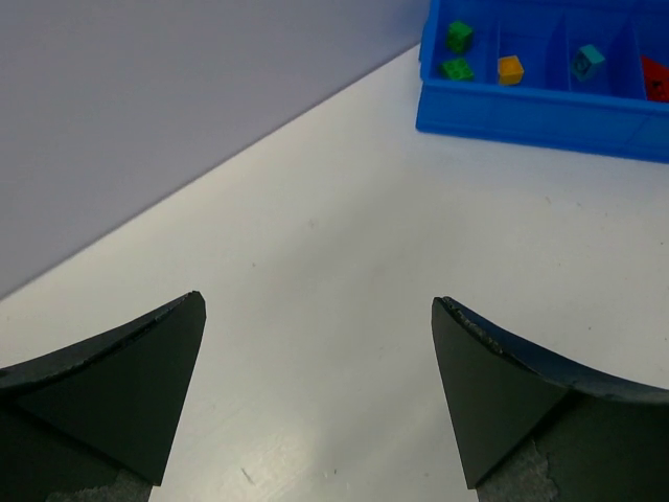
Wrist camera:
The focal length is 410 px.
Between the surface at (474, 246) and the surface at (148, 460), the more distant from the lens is the surface at (474, 246).
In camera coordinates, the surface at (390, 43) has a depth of 0.572 metres.
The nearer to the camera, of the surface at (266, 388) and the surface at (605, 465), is the surface at (605, 465).
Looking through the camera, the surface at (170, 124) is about 0.441 metres away.
